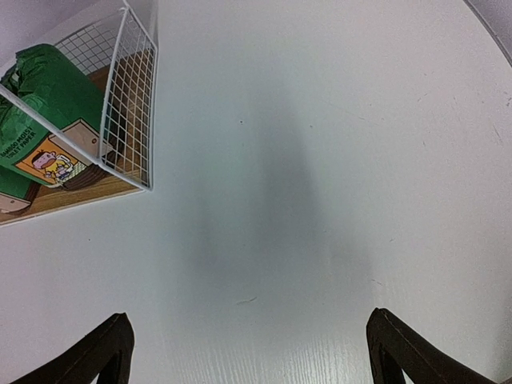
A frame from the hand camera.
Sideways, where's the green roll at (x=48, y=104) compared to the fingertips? Left by 0.15 metres
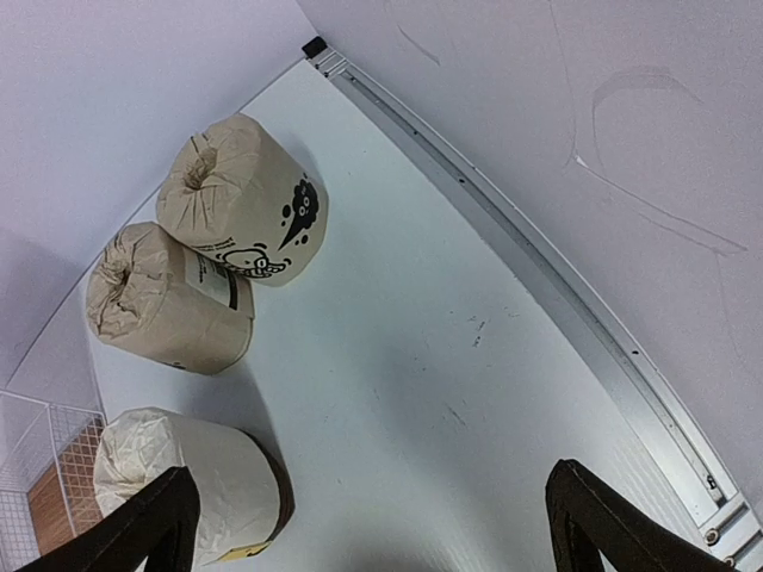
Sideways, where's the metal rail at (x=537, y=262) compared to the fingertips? Right by 0.13 metres
